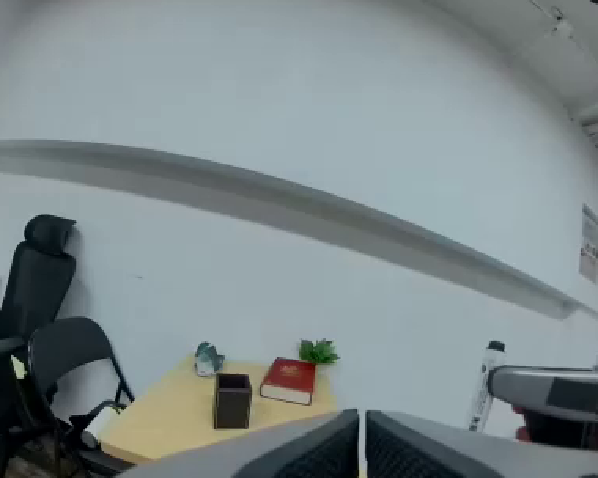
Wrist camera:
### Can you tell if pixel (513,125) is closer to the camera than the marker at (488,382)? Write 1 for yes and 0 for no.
0

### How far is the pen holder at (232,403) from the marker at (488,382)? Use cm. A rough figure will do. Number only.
58

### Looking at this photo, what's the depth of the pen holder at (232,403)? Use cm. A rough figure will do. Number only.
50

